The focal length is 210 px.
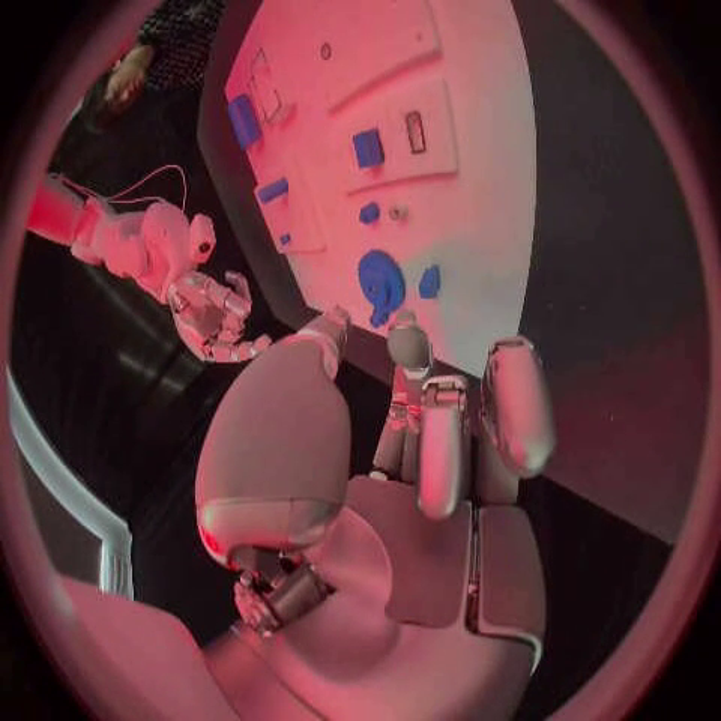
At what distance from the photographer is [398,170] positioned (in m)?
0.13

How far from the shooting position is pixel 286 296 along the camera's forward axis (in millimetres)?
531

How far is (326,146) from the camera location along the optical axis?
0.516 feet

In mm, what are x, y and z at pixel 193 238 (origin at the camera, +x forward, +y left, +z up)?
(197, 233, 133)

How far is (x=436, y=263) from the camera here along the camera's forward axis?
0.17 metres

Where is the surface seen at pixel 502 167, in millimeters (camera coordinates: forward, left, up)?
(89, -88, 99)

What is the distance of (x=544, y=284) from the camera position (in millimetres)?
113

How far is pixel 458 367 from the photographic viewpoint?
22.6 centimetres

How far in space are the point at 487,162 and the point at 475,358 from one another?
0.15m

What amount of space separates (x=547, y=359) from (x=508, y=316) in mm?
50

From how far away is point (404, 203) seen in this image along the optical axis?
0.16m

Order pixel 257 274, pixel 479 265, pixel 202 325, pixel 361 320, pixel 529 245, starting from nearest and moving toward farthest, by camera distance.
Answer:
pixel 529 245 → pixel 479 265 → pixel 202 325 → pixel 361 320 → pixel 257 274

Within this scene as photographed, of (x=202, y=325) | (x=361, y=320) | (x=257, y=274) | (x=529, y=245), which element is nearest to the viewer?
(x=529, y=245)

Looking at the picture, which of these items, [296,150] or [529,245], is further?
[296,150]

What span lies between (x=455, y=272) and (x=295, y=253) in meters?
0.29

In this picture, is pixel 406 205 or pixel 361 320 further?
pixel 361 320

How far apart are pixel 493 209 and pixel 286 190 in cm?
24.0

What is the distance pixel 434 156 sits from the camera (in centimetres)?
11.0

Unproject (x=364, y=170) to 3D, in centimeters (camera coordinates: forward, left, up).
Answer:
(15.2, 0.1, 13.6)

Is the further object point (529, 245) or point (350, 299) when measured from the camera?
point (350, 299)

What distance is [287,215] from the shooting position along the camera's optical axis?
0.865 ft

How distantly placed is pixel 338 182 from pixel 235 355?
21.6 centimetres

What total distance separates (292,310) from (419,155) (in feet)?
1.70
